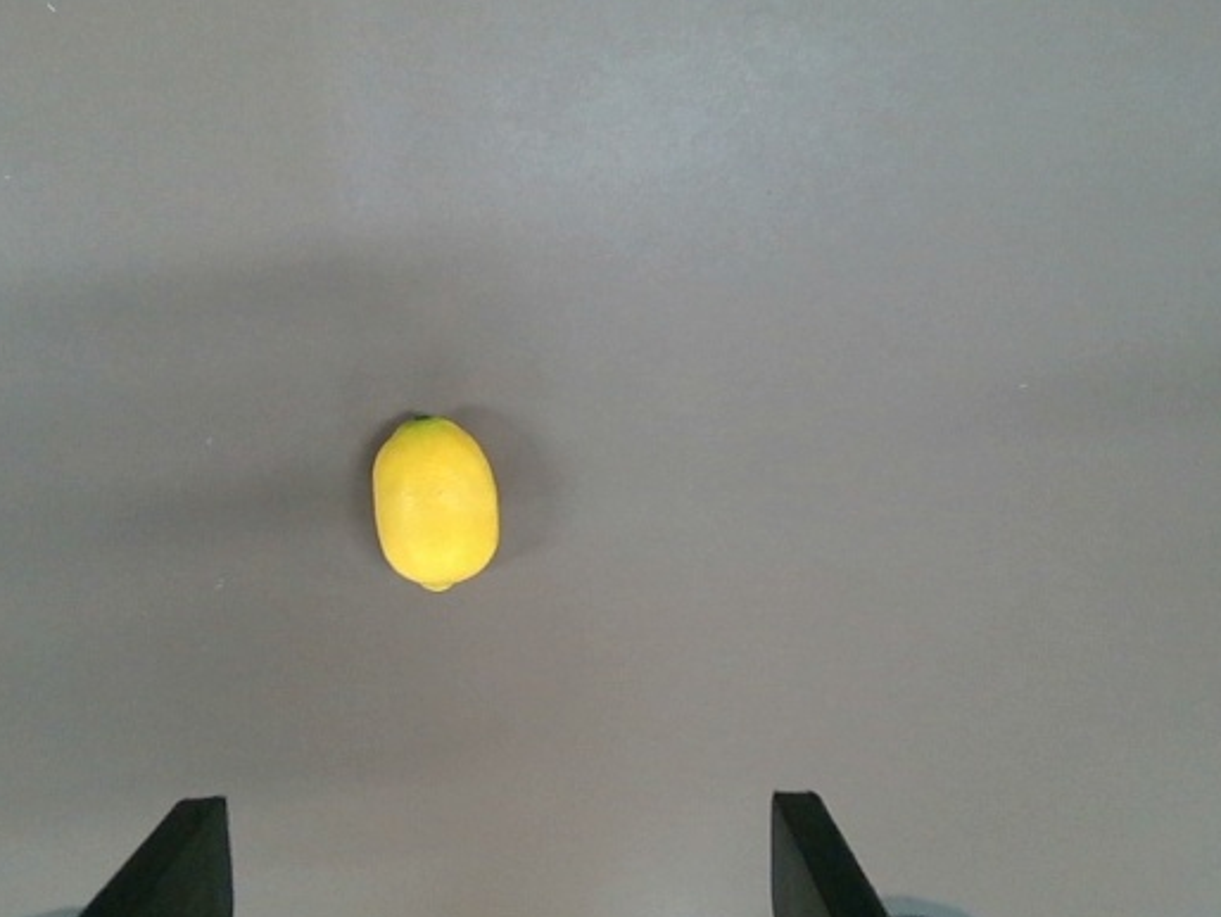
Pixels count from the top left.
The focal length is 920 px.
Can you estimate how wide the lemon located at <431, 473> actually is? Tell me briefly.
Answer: Probably around 2.4 in.
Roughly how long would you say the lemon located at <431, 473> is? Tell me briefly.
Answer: close to 3.5 in
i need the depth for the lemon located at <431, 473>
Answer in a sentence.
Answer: The lemon located at <431, 473> sits about 17.6 in away.
